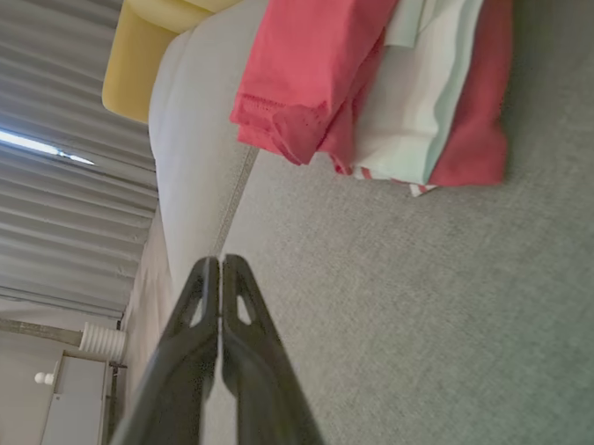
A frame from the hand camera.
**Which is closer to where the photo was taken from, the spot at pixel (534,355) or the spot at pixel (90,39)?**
the spot at pixel (534,355)

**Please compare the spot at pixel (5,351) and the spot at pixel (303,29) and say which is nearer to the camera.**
the spot at pixel (303,29)

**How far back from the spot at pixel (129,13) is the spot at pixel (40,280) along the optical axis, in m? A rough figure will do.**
approx. 1.2 metres

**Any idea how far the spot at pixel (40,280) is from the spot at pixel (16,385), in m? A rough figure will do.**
approx. 1.1 metres

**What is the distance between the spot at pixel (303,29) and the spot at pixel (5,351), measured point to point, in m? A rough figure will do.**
approx. 3.7 metres

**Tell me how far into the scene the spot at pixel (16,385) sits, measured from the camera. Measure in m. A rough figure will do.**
approx. 2.8 metres

